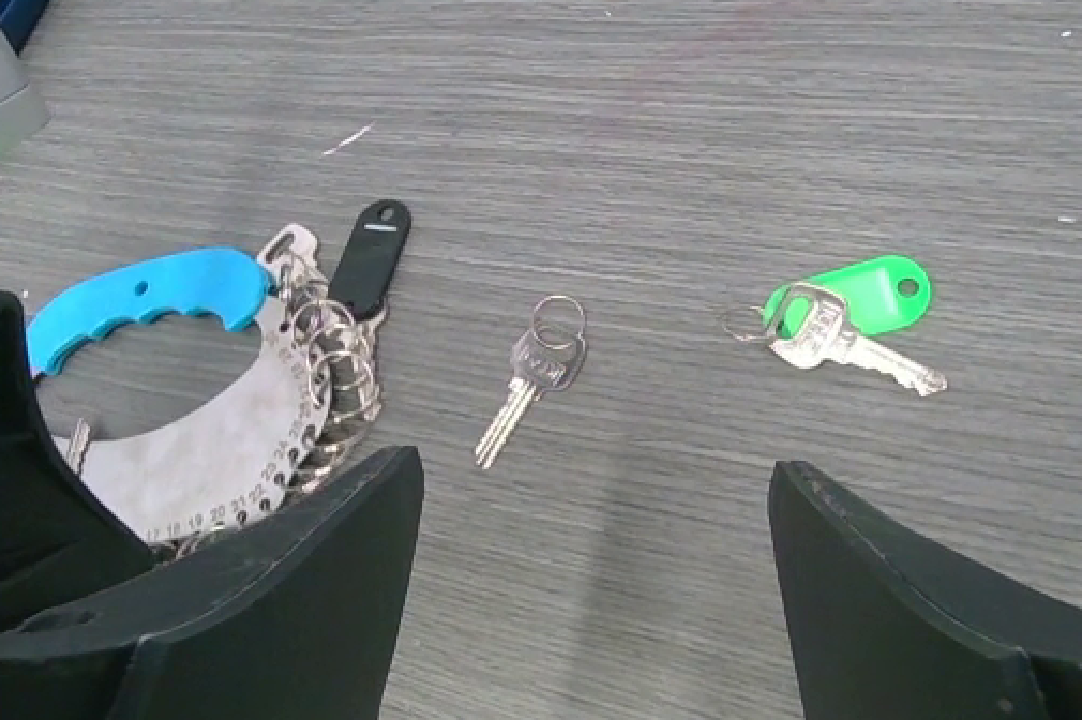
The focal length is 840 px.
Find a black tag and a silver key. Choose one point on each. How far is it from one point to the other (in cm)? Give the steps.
Black tag: pixel (361, 281), depth ≈ 30.1 cm
Silver key: pixel (823, 339), depth ≈ 24.8 cm
Offset in the image plane ≈ 15.4 cm
Depth offset = 30.1 - 24.8 = 5.3 cm
Distance = √(offset in the image plane² + depth offset²) = √(15.4² + 5.3²) = 16.3 cm
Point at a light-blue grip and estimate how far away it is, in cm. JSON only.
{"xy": [204, 281], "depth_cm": 31.8}
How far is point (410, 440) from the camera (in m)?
0.28
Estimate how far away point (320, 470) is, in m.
0.28
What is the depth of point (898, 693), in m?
0.09
